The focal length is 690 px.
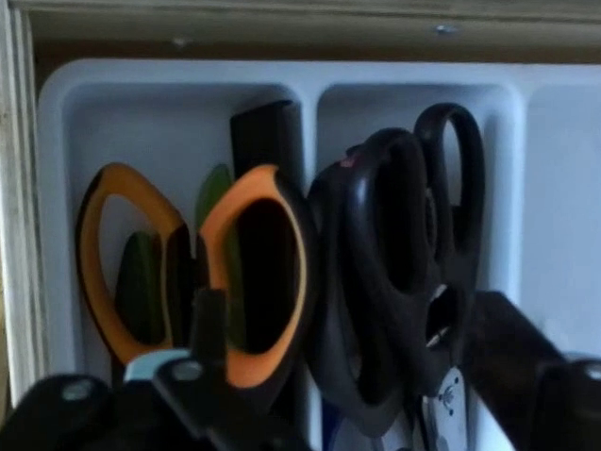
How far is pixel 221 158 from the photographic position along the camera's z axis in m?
0.28

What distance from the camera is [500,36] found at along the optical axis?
264 millimetres

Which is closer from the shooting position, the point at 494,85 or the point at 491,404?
the point at 491,404

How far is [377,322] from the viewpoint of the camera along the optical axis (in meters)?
0.26

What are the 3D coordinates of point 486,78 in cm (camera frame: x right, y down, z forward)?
(7.2, -5.7, 28.4)

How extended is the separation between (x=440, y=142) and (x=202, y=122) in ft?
0.30

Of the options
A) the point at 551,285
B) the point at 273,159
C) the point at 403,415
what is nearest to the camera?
the point at 273,159

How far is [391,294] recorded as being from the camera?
9.98 inches

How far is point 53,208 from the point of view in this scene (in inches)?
8.88

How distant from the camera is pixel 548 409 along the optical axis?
0.13 meters

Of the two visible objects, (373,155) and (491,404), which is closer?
(491,404)

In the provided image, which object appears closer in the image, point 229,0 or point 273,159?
point 229,0

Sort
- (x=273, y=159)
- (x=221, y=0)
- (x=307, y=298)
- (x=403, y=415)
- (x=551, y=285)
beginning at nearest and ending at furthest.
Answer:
(x=221, y=0), (x=307, y=298), (x=273, y=159), (x=403, y=415), (x=551, y=285)

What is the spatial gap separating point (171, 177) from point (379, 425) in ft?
0.42

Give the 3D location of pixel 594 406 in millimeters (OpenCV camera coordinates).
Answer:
(45, 28, 113)

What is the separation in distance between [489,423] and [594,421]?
0.732 ft

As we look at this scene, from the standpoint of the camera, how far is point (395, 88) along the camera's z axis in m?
0.27

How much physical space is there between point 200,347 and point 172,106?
15.1cm

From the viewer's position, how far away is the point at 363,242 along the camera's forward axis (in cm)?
24.4

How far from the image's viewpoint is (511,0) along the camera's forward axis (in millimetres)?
242

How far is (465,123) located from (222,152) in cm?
9.7

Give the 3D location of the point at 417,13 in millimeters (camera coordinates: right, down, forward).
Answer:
(37, -68, 232)

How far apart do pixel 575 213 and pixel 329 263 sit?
0.17 metres
